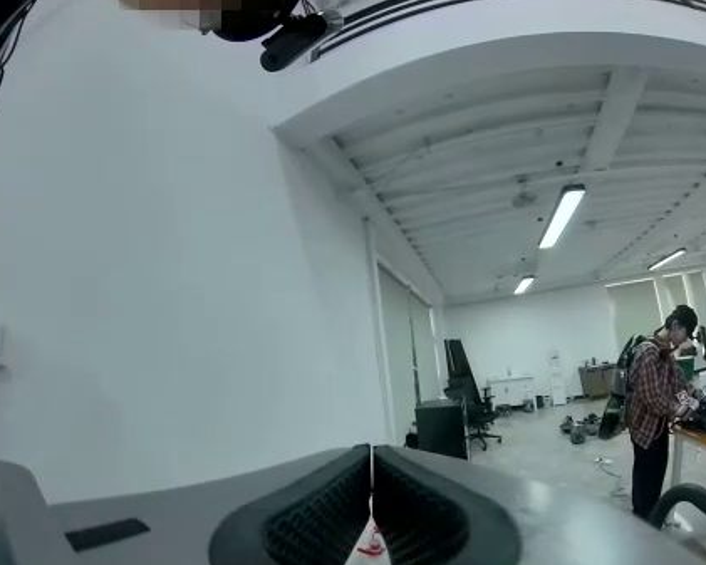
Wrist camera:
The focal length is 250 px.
Determine the distance from the point at (x=443, y=368) to the point at (x=238, y=171). (Unit: meters) Return JSON.
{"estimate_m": 4.970}
Give me the range from the camera to the point at (x=270, y=369). (Unit: meters) Return JSON.
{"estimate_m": 0.897}
Seen from the camera, which is farther off, the point at (x=597, y=312) or the point at (x=223, y=215)? Return JSON.
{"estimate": "point at (x=597, y=312)"}
Where along the depth axis is the point at (x=289, y=428), counting from the camera (meters)? Return JSON.
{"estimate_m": 0.884}
